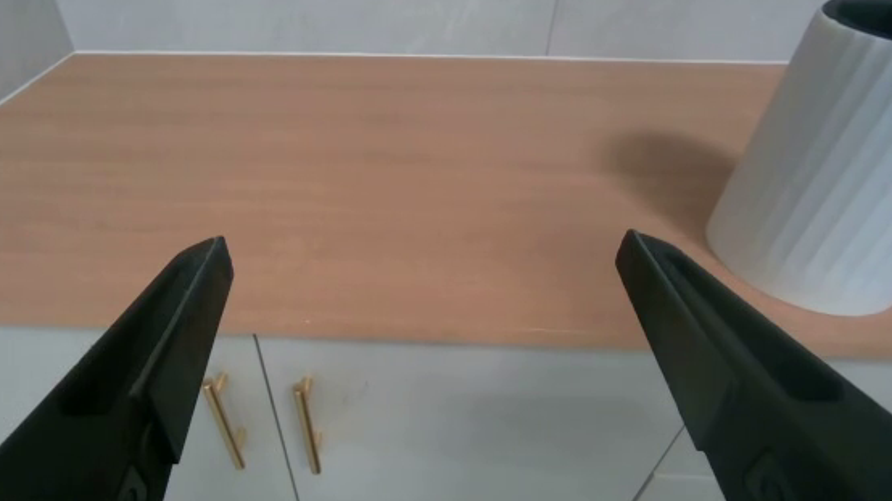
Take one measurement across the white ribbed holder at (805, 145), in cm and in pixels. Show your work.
Physical size ≈ 20.4 cm
Edge pixels: (805, 33), (805, 306)
Apparent size = 306 - 33 = 273 px
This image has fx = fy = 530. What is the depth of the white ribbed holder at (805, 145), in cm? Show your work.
Distance from the camera = focal length × physical size / apparent size = 530 × 20.4 / 273 = 39.6 cm
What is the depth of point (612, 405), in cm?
47.4
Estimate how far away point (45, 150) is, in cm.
61.4
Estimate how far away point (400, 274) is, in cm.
45.0
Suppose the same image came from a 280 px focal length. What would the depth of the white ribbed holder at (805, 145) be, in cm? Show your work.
Distance from the camera = focal length × physical size / apparent size = 280 × 20.4 / 273 = 20.9 cm
